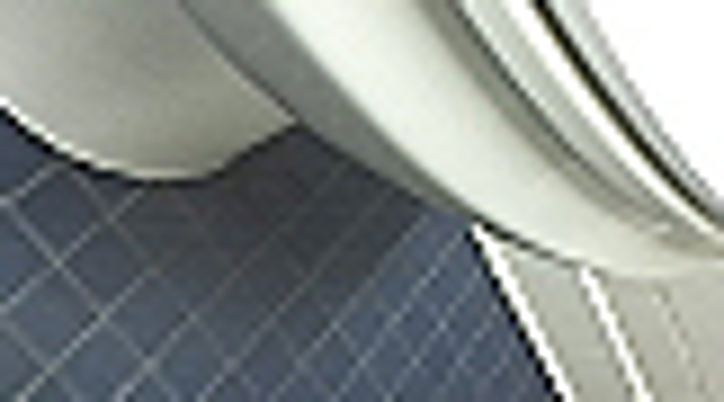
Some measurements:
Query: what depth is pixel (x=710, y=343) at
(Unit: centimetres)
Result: 78 centimetres
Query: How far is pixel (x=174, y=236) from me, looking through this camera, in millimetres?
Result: 627 millimetres
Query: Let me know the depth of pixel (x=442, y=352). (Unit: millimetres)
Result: 823 millimetres
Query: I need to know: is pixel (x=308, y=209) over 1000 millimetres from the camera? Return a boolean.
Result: false
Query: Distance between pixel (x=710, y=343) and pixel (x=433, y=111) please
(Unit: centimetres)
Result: 65 centimetres
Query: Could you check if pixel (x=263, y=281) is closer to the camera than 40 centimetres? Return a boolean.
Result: false
